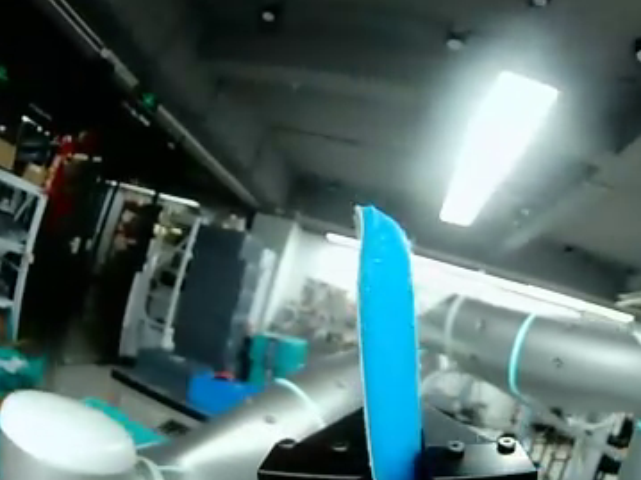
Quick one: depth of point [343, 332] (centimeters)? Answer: 628.3 centimeters
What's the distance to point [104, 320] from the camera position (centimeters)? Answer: 397.8 centimeters
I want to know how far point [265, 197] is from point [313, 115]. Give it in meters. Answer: 2.111 meters
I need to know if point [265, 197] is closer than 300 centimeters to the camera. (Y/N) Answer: N
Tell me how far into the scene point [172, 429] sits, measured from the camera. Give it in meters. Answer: 1.281 meters
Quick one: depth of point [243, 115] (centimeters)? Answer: 452.6 centimeters
